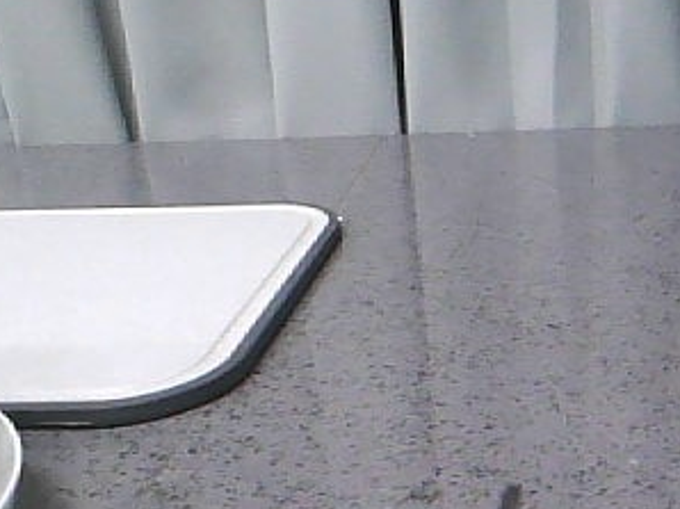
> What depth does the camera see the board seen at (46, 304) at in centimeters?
50.0 centimeters
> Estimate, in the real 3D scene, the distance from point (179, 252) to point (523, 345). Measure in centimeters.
19.9 centimeters
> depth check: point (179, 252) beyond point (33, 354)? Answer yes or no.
Yes
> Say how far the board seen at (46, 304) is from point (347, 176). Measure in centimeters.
24.2 centimeters
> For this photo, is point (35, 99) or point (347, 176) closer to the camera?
Point (347, 176)
